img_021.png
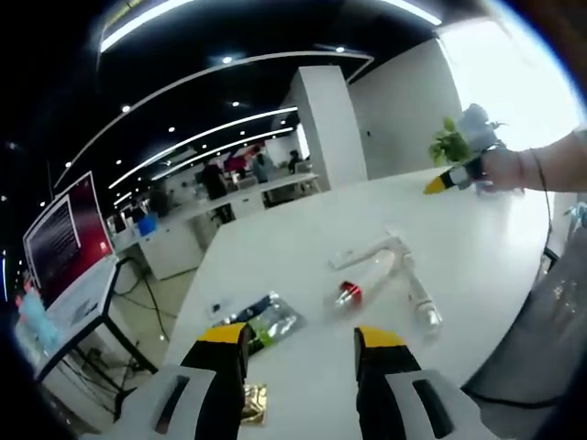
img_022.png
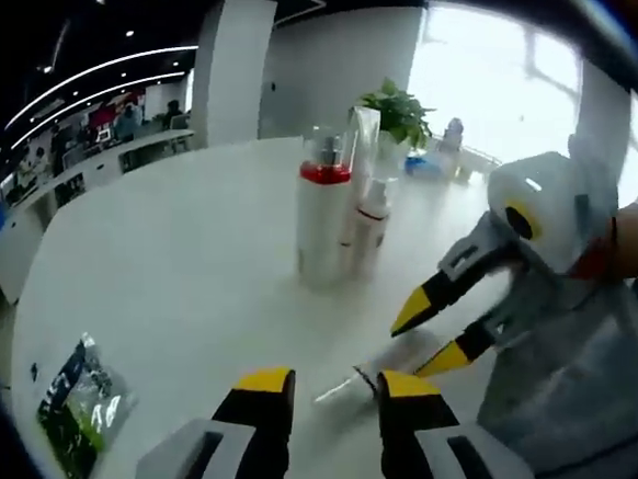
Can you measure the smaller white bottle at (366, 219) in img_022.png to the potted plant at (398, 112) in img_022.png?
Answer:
The direct distance between the smaller white bottle at (366, 219) in img_022.png and the potted plant at (398, 112) in img_022.png works out to 33.3 inches.
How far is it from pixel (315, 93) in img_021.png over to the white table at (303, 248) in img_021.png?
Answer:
A string stretched from pixel (315, 93) in img_021.png to the white table at (303, 248) in img_021.png would measure 105.9 inches.
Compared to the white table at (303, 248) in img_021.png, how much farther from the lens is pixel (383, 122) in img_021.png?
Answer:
The depth of pixel (383, 122) in img_021.png exceeds that of the white table at (303, 248) in img_021.png by 78.3 inches.
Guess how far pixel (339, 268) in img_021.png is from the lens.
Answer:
The estimated depth of pixel (339, 268) in img_021.png from the camera is 16.7 inches.
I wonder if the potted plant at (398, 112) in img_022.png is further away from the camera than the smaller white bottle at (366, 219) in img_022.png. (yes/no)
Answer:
Yes
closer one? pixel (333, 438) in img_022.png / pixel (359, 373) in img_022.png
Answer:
Of the two, pixel (333, 438) in img_022.png and pixel (359, 373) in img_022.png, the one nearest the camera is pixel (333, 438) in img_022.png.
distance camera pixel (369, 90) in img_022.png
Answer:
Along the camera's viewing axis, pixel (369, 90) in img_022.png is 81.4 inches out.
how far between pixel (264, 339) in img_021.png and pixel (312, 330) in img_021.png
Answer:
A string stretched from pixel (264, 339) in img_021.png to pixel (312, 330) in img_021.png would measure 3.1 inches.
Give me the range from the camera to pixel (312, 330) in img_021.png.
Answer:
The distance from the camera to pixel (312, 330) in img_021.png is 11.2 inches.
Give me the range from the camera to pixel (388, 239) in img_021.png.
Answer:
The distance between the camera and pixel (388, 239) in img_021.png comes out to 16.8 inches.
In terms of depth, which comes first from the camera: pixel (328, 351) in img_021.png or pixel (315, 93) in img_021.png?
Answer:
Between pixel (328, 351) in img_021.png and pixel (315, 93) in img_021.png, the one more in the foreground is pixel (328, 351) in img_021.png.
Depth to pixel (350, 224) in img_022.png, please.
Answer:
Pixel (350, 224) in img_022.png lies at roughly 9.9 inches from the camera.
